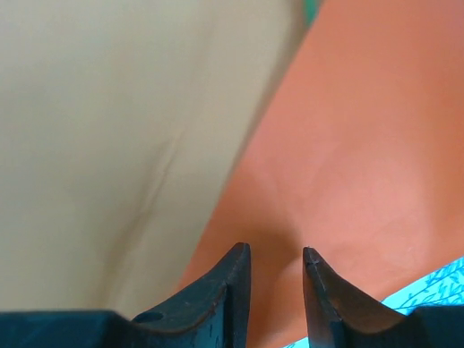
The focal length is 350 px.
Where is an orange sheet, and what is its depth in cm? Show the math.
Position in the image: (414, 113)
Edge pixels: (304, 42), (426, 273)
Span in pixels = sqrt((426 - 304)^2 + (273 - 42)^2) = 261 px
True span: about 12.9 cm
Depth = focal length * true span / span in pixels = 350 * 12.9 / 261 = 17.3 cm
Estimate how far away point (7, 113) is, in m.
0.123
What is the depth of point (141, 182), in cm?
13.9
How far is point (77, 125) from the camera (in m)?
0.130
